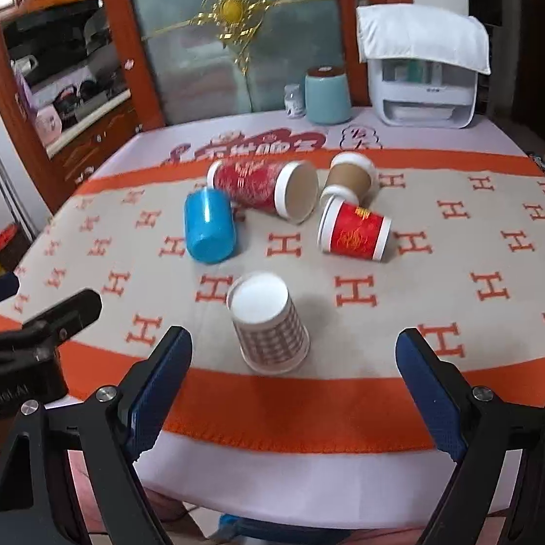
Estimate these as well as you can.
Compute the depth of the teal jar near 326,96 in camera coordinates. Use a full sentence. The distance between the camera and the teal jar near 326,96 comes out to 24.8 inches.
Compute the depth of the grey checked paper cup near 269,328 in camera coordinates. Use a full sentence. The distance between the camera and the grey checked paper cup near 269,328 comes out to 9.5 inches.
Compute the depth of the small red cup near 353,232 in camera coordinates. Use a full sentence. The distance between the camera and the small red cup near 353,232 comes out to 13.4 inches.
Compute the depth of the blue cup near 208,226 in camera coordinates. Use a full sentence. The distance between the camera and the blue cup near 208,226 comes out to 14.8 inches.
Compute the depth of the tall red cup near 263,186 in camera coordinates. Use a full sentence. The distance between the camera and the tall red cup near 263,186 comes out to 15.9 inches.
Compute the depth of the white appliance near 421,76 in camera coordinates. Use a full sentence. The distance between the camera and the white appliance near 421,76 comes out to 22.1 inches.
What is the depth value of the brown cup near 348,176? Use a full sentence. Looking through the camera, the brown cup near 348,176 is about 16.1 inches away.
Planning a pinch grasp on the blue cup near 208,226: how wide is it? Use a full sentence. To grasp the blue cup near 208,226, the gripper must open about 2.8 inches.
